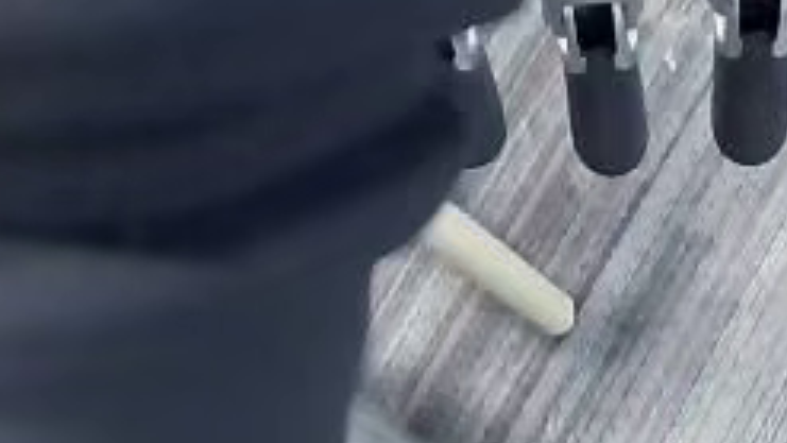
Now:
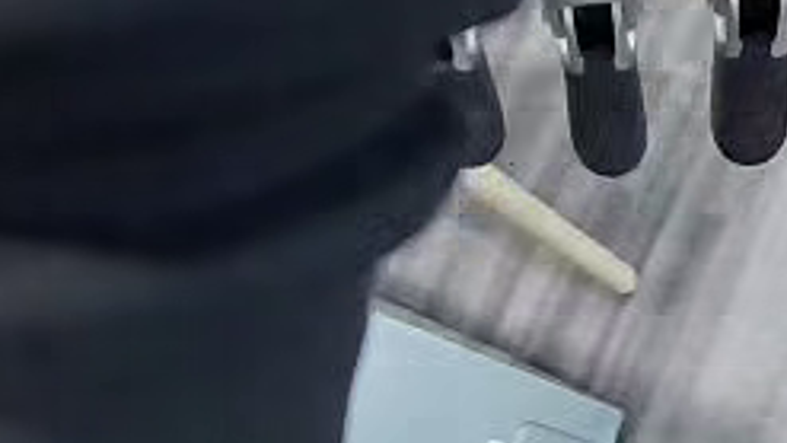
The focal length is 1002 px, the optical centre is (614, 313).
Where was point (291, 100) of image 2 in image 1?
on the gripper
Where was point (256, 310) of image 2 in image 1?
on the gripper
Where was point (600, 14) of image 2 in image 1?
on the gripper
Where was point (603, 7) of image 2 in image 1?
on the gripper
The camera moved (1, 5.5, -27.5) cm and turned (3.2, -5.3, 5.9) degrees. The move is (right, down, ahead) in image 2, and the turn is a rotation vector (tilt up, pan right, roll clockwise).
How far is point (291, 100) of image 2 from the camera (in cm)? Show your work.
In image 1: it moves with the camera, so can't triangulate
Depth ≈ 5.7 cm
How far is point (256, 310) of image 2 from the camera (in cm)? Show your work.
In image 1: it moves with the camera, so can't triangulate
Depth ≈ 6.1 cm
